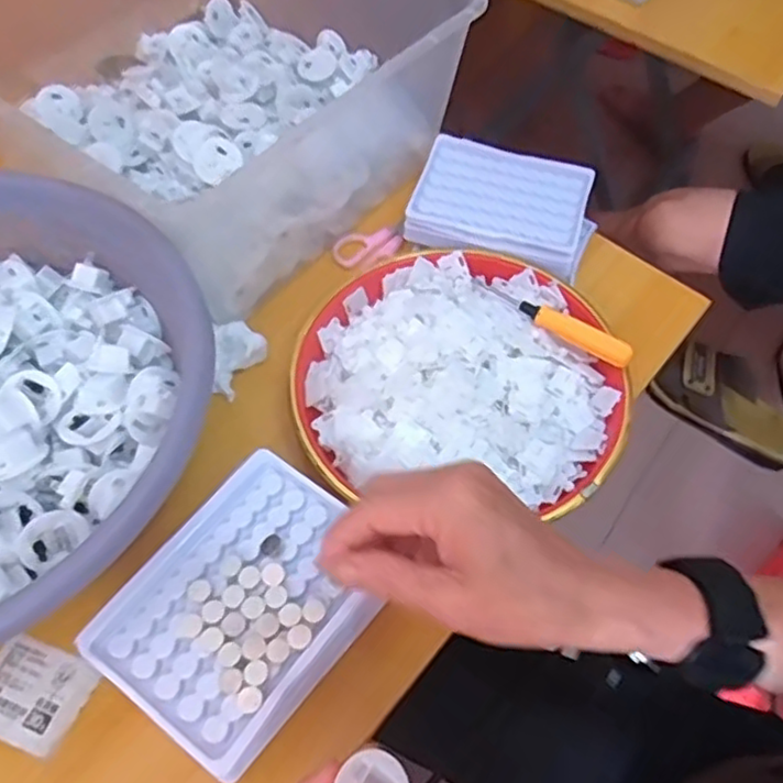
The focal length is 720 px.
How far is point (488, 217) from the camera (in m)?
0.553
